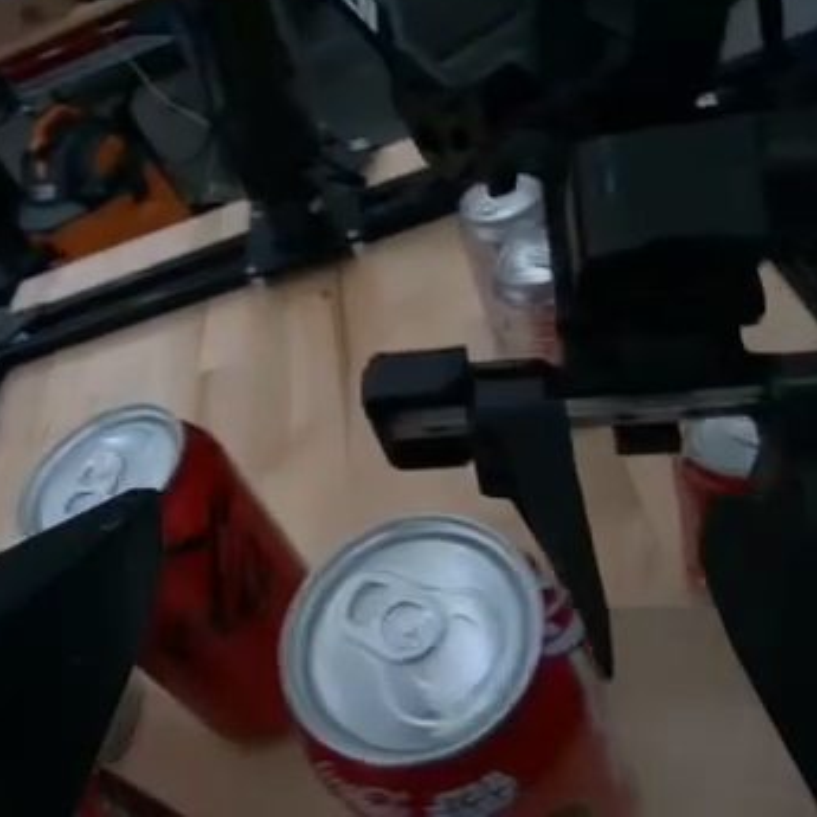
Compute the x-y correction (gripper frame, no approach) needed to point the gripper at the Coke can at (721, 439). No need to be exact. 142 millimetres to the right, then 75 millimetres down
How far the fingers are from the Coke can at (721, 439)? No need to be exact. 265 millimetres
